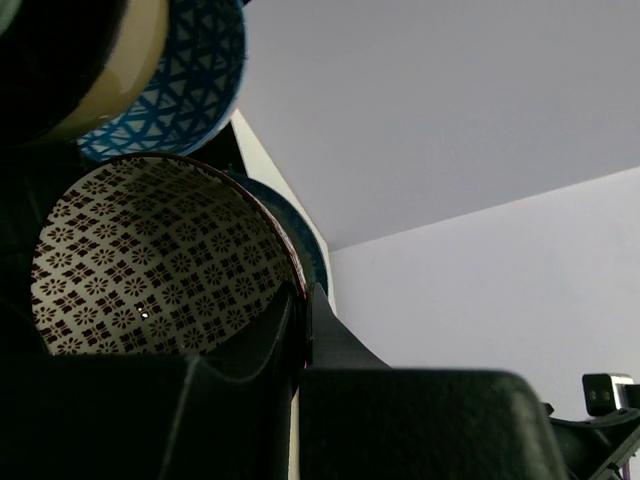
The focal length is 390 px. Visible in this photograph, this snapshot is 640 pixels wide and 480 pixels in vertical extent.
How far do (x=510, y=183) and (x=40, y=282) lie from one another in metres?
0.90

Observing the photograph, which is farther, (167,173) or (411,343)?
(411,343)

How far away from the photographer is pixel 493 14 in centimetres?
54.5

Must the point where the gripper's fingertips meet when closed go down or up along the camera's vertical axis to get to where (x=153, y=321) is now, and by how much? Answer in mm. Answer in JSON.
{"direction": "down", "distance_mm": 19}

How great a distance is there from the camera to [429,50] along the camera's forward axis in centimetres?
58.1

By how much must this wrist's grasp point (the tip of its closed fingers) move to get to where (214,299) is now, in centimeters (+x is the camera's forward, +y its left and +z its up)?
(3.0, 4.2, -0.8)

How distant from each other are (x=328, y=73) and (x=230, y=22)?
1.372 ft

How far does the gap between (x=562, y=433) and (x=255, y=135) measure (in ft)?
1.91

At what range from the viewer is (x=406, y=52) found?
580mm

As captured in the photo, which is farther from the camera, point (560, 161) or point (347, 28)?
point (560, 161)

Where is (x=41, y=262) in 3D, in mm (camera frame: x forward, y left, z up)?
(165, 118, -8)

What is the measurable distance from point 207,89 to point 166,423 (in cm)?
23.8

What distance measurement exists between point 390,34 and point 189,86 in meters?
0.41

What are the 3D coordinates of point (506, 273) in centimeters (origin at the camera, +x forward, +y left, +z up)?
(85.4, -41.2, -6.8)

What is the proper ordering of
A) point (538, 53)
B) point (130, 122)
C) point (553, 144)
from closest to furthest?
point (130, 122) < point (538, 53) < point (553, 144)

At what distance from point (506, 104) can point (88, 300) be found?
2.355ft

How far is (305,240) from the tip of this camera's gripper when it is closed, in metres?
0.04

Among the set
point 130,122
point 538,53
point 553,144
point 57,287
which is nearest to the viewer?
point 57,287

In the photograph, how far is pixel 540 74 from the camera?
0.64 m

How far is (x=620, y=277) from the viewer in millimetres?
776

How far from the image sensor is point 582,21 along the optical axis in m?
0.57

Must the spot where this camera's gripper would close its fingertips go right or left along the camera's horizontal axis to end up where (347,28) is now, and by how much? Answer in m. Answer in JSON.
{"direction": "right", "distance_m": 0.046}

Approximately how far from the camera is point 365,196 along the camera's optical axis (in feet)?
2.79

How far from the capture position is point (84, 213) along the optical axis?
0.16 meters

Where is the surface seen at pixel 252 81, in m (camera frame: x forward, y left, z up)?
(0.589, 0.100, 0.243)

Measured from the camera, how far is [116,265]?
0.18m

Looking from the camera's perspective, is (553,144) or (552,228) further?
(552,228)
